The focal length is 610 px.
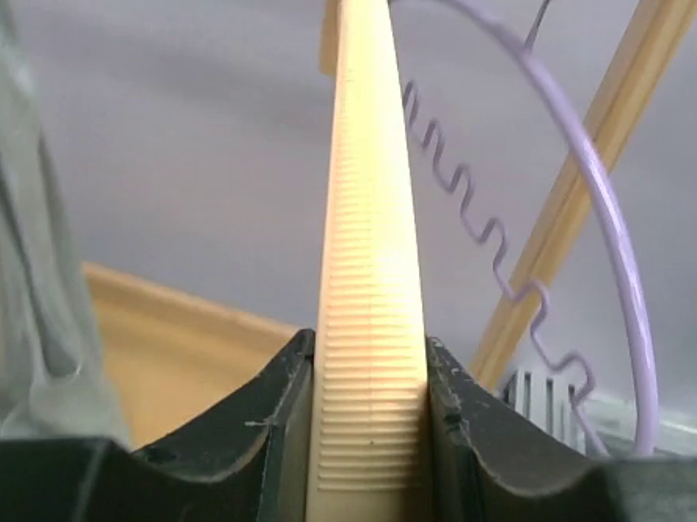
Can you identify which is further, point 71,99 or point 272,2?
point 71,99

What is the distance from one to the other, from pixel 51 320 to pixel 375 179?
1.257ft

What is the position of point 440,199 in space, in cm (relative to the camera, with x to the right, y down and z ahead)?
(9.8, -6.5, 64.6)

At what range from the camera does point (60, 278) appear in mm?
577

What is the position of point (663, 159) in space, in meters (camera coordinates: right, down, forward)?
(0.298, -0.097, 0.561)

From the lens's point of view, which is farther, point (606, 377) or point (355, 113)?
point (606, 377)

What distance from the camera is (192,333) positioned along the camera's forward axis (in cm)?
75.0

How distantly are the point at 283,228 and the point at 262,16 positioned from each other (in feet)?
0.80

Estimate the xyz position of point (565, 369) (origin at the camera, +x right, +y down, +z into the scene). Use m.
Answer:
(0.283, 0.141, 0.778)

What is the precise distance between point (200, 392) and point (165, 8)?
40.1cm

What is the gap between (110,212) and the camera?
765mm

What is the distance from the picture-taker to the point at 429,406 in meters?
0.11

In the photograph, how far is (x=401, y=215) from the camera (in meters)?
0.13

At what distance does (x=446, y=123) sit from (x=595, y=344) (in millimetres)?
345

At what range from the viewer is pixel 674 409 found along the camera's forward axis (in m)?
0.77

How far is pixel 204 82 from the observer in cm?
61.9

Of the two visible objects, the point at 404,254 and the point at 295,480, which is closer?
the point at 295,480

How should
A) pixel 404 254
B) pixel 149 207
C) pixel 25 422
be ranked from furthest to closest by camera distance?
1. pixel 149 207
2. pixel 25 422
3. pixel 404 254

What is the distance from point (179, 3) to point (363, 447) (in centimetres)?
56.2

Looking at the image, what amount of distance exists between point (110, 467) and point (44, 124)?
2.491 ft

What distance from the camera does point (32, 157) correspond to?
1.421ft

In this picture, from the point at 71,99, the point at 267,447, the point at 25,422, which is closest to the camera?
the point at 267,447

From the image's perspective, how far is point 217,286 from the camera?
2.656 feet
